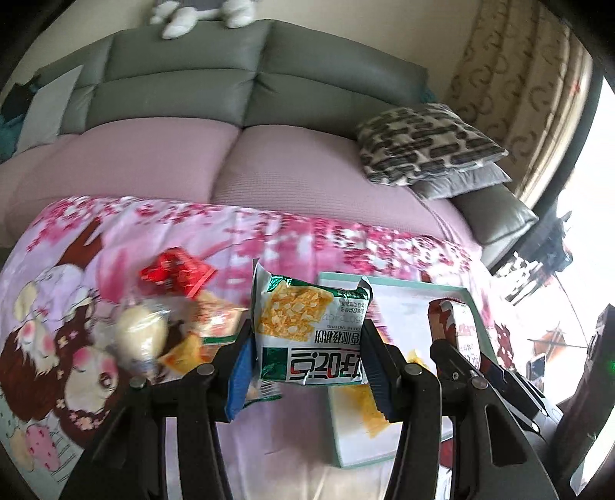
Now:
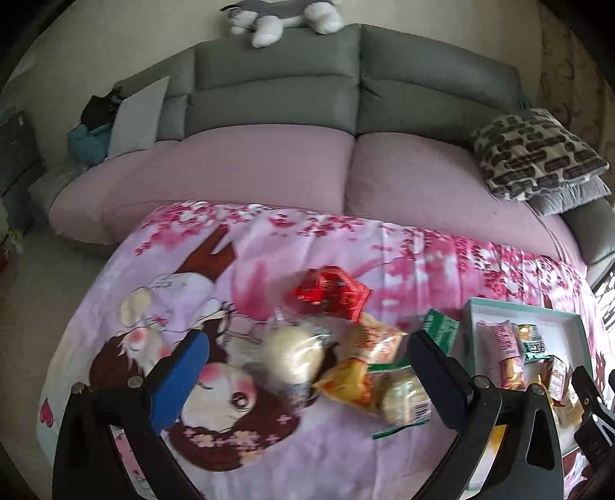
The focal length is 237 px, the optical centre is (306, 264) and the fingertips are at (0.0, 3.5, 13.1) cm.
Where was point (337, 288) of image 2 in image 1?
[176, 267]
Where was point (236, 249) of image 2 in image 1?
[103, 239]
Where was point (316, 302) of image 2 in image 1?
[160, 282]
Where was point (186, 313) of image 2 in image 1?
[62, 302]
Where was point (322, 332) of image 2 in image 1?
[161, 308]
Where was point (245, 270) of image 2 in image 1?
[108, 258]
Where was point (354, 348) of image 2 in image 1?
[190, 322]
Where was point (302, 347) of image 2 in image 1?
[142, 323]
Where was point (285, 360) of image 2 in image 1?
[128, 337]
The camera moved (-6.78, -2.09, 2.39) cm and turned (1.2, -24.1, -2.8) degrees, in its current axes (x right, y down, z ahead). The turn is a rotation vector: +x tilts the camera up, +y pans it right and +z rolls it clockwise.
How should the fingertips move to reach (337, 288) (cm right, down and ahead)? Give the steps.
In image 1: (176, 267)
Lens distortion: too large to triangulate
Depth by eye ~ 24.4 cm
Right of the camera = (x - centre x) * depth / focal length = (337 - 306) * 24.4 / 237 = 3.2 cm
Down from the camera = (y - centre y) * depth / focal length = (288 - 264) * 24.4 / 237 = 2.5 cm
From the fingertips = (right, down, depth) - fingertips = (3.2, 2.5, 24.4) - (0.0, 3.5, 13.1) = (3.2, -1.0, 11.3) cm
Between the fingers? no
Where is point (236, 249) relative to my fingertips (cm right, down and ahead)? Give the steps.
In image 1: (103, 239)
Lens distortion: too large to triangulate
Depth by eye ~ 33.2 cm
Right of the camera ~ -10.2 cm
Down from the camera ~ -2.2 cm
From the fingertips = (right, down, depth) - fingertips = (-10.2, -2.2, 33.2) - (0.0, 3.5, 13.1) = (-10.2, -5.7, 20.1) cm
Between the fingers? no
